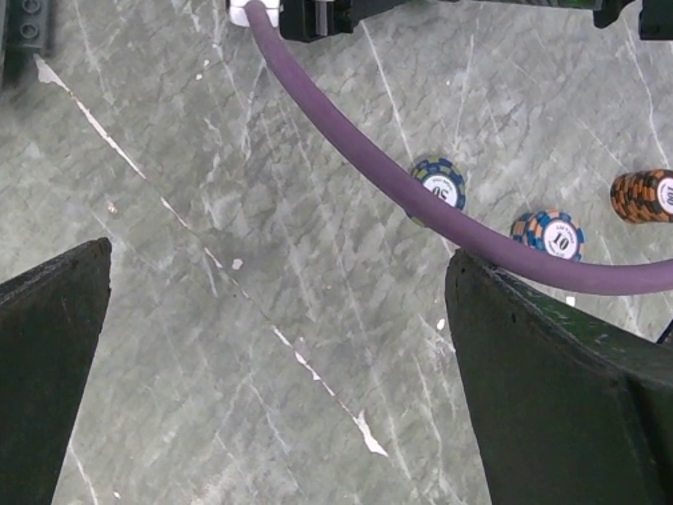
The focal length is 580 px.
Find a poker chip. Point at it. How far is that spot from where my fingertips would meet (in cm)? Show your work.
Where the fingertips would meet: at (276, 256), depth ≈ 14.9 cm
Poker chip: at (652, 195), depth ≈ 41.6 cm
Forward = object depth - fingertip depth = 41.6 - 14.9 = 26.7 cm
Right of the fingertips ≈ 26.3 cm
Down from the fingertips ≈ -1.3 cm
Straight-line distance = sqrt(forward^2 + right^2 + down^2) = sqrt(26.7^2 + 26.3^2 + (-1.3)^2) = 37.5 cm
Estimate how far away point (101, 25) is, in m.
0.36
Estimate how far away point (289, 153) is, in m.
0.38
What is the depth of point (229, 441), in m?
0.34
